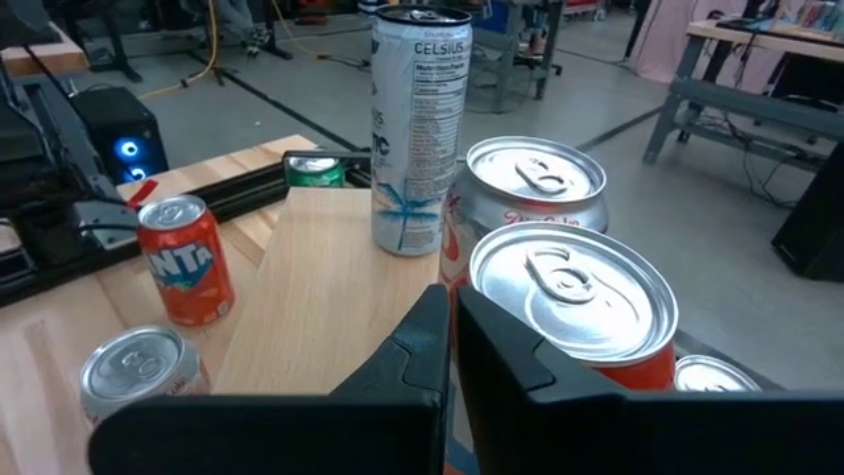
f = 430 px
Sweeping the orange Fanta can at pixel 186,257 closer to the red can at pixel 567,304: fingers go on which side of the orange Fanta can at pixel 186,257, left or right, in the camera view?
left
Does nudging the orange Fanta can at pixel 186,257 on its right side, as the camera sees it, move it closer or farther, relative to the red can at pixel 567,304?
farther
